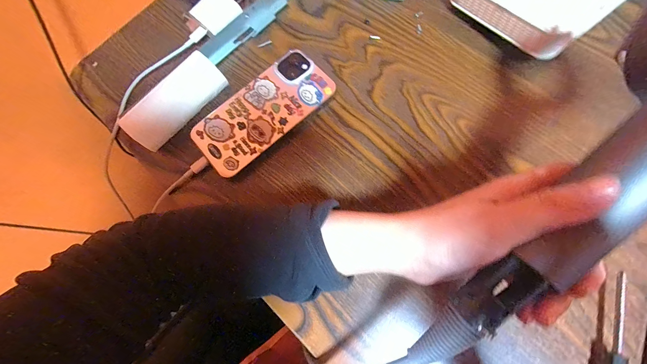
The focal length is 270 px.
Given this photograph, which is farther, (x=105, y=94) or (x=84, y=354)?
(x=105, y=94)

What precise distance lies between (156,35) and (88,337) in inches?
11.83

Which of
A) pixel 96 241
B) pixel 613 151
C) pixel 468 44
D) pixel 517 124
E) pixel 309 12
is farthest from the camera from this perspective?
pixel 309 12

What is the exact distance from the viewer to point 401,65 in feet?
0.923

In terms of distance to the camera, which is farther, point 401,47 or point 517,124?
point 401,47

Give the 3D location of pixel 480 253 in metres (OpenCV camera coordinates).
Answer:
(0.084, 0.039, 0.146)

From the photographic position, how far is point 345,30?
29.9 centimetres

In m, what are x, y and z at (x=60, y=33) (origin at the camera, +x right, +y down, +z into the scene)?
(-0.256, -0.144, 0.265)

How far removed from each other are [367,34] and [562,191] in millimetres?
241

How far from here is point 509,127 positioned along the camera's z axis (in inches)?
9.99

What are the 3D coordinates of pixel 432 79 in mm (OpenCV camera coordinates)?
(110, -104, 275)

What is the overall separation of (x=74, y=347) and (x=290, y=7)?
14.37 inches

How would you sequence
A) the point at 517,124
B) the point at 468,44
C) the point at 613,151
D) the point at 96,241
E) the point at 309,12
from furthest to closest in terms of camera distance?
the point at 309,12 > the point at 468,44 > the point at 517,124 > the point at 96,241 > the point at 613,151

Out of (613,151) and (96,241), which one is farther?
(96,241)

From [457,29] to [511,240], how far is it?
243 mm

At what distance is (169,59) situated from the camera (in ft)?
0.971

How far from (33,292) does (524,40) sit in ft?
1.362

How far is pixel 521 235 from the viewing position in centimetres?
13.8

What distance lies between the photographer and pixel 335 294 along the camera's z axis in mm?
230

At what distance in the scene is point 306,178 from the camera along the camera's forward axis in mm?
260

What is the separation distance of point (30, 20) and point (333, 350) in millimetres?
354

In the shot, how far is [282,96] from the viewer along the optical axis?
273mm

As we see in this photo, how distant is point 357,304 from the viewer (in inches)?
8.95
